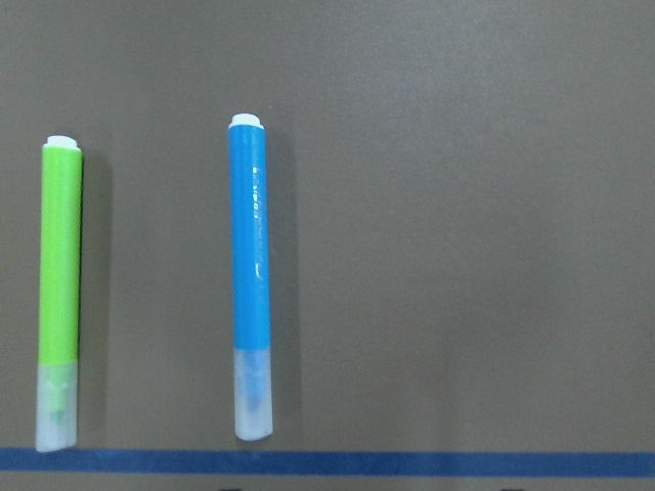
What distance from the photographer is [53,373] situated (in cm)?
19.6

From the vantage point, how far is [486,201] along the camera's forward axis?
0.663ft

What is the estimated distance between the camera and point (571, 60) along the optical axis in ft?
0.669

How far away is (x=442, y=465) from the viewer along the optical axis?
19.5cm

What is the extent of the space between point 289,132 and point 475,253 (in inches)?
3.78

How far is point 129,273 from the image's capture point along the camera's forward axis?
209mm

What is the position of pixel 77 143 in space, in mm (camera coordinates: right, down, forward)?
(-113, -46, 215)

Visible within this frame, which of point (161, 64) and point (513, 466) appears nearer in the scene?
point (513, 466)

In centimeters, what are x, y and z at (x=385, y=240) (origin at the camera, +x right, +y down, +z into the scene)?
(2.5, -0.2, 20.3)

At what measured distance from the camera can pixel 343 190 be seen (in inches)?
8.11

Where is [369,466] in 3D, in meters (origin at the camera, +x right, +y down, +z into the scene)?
(0.018, 0.092, 0.197)

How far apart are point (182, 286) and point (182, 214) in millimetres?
32

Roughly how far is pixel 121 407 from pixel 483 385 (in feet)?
0.508

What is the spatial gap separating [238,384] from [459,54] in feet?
0.554

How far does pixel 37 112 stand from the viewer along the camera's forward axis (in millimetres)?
217

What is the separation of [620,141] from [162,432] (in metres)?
0.231

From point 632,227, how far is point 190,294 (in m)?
0.190

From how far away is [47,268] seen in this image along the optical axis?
0.200 metres

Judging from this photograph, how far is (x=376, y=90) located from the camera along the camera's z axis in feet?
0.683
